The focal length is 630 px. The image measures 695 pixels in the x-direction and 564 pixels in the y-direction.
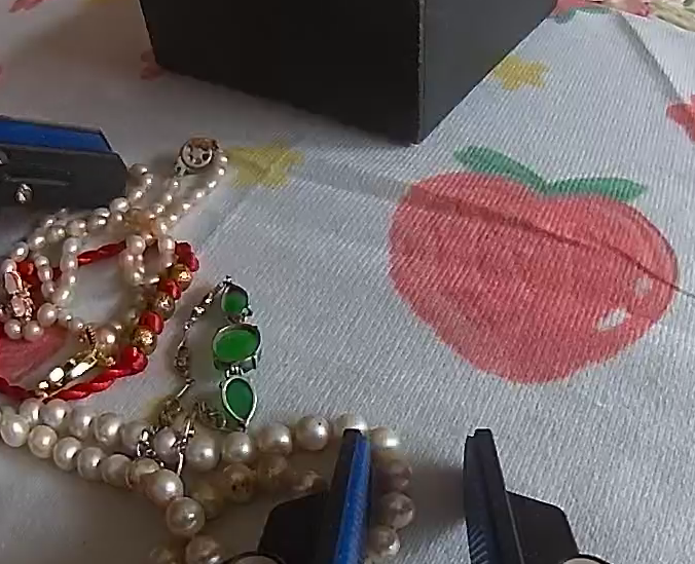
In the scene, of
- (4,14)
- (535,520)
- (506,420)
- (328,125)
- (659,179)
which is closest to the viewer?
(535,520)

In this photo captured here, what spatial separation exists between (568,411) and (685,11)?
1.004 m

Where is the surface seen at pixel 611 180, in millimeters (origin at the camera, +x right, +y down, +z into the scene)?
(81, -32, 183)

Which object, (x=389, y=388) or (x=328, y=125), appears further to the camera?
(x=328, y=125)

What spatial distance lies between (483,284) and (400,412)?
0.043 m

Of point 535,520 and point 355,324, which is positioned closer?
point 535,520

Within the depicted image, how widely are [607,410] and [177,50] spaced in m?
0.202

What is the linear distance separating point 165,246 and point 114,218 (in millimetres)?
29

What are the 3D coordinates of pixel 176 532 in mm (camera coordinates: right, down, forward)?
(-35, 50, 117)

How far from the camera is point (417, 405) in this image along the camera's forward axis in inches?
5.44

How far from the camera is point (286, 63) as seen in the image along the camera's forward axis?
0.204 meters

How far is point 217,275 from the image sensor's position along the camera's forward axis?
16.9 cm

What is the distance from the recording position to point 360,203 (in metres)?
0.183

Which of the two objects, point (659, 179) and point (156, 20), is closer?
point (659, 179)

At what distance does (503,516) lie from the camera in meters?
0.090

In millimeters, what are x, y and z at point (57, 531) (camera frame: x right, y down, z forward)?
(-66, 55, 123)

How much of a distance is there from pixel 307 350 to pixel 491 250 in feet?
0.186

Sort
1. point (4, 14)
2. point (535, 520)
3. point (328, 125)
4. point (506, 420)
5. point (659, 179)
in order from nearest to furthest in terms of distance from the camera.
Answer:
point (535, 520) → point (506, 420) → point (659, 179) → point (328, 125) → point (4, 14)

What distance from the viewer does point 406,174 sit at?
19.0 cm

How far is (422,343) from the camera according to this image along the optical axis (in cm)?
14.9

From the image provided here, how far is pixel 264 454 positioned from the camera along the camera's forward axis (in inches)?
5.05

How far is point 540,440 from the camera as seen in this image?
12.9 cm
